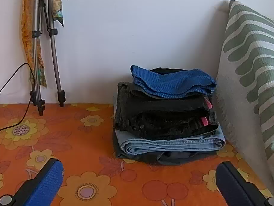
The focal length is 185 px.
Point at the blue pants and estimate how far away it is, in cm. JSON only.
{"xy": [173, 83], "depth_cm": 44.3}
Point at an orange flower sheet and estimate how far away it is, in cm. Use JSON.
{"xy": [107, 198], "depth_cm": 28.3}
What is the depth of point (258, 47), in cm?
41.9
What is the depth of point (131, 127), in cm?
37.9
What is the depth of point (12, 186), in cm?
26.4
